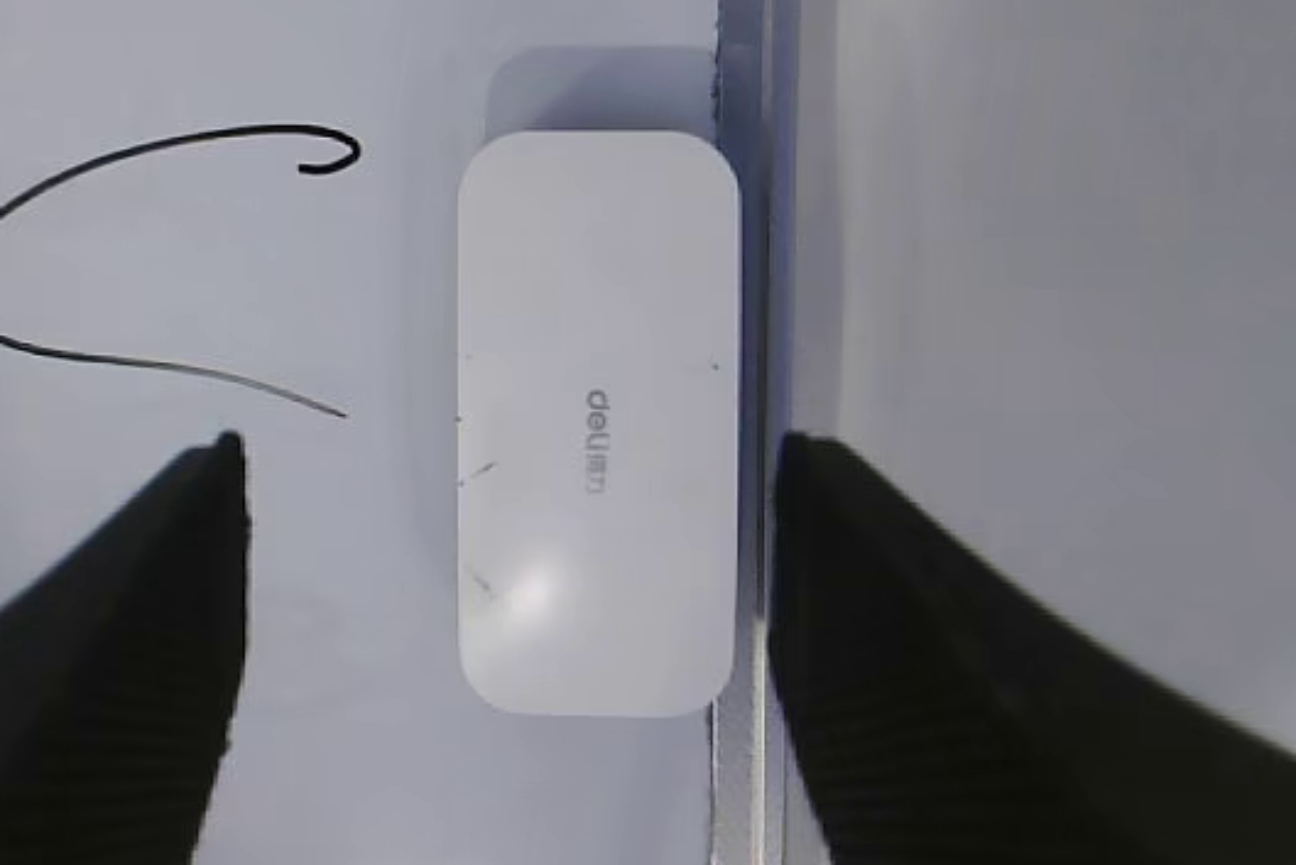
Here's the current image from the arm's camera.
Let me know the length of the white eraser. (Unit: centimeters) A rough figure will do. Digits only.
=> 13
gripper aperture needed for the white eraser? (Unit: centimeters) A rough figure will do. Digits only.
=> 6
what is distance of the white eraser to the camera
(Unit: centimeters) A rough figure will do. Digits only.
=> 26
